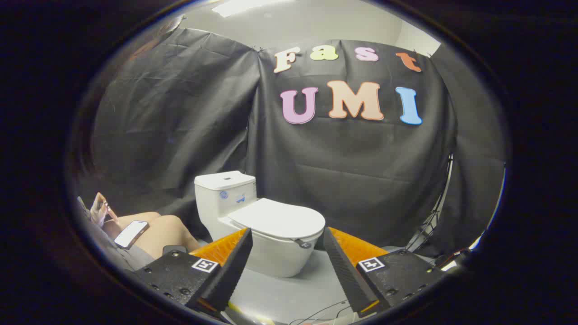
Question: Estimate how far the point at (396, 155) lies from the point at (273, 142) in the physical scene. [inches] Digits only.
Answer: 32.0

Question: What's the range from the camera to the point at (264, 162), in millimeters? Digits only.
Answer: 1043

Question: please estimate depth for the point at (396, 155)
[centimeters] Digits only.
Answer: 69.9

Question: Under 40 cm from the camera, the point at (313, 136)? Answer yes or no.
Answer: no

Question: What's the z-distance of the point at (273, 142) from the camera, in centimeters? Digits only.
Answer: 101.0

